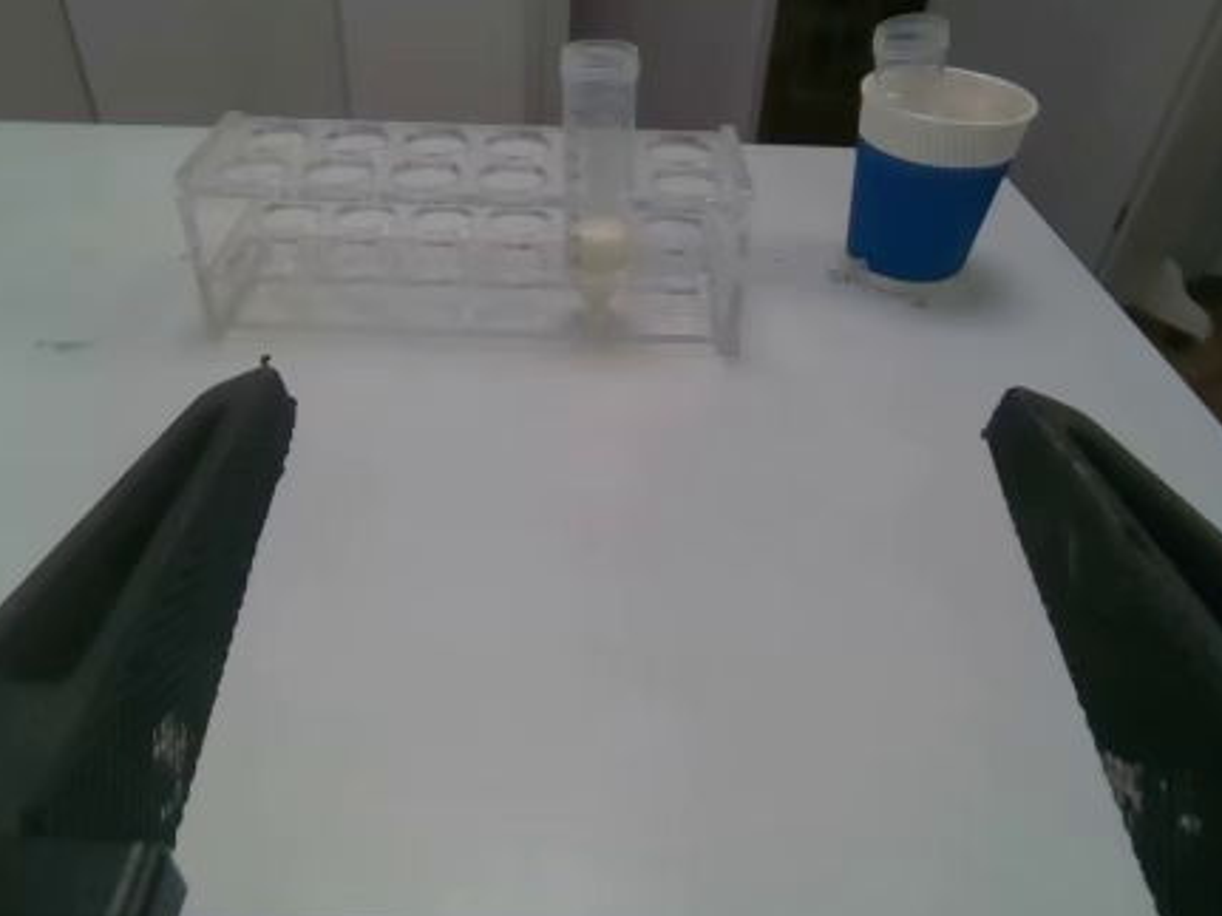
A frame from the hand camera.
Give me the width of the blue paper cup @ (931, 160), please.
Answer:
roughly 6 cm
